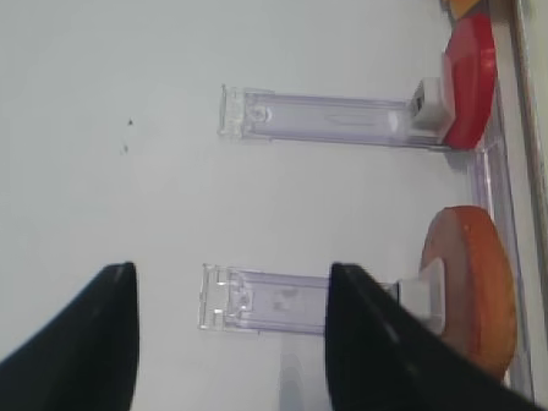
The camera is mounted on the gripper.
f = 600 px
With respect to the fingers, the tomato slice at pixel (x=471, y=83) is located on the right.
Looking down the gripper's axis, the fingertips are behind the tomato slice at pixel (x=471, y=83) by 9.0 in.
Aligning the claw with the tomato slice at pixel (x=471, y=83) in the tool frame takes 5.5 in to the right and 0.8 in down.
